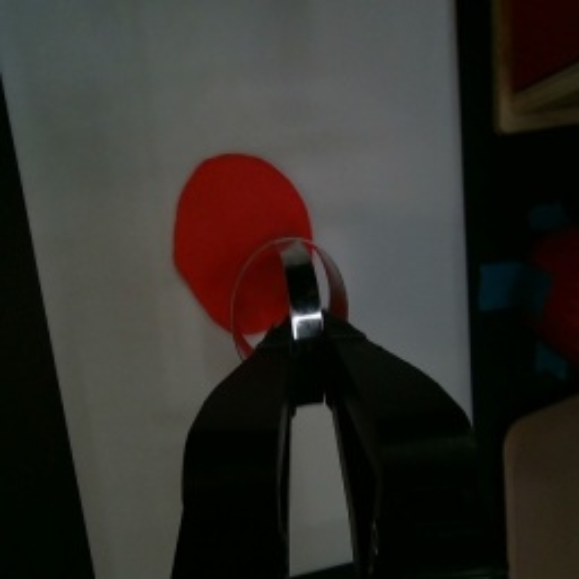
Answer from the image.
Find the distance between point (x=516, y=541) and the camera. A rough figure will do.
10 inches
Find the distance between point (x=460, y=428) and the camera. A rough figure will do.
3 inches
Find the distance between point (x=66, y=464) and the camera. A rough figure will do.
9 inches
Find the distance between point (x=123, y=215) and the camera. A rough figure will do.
8 inches
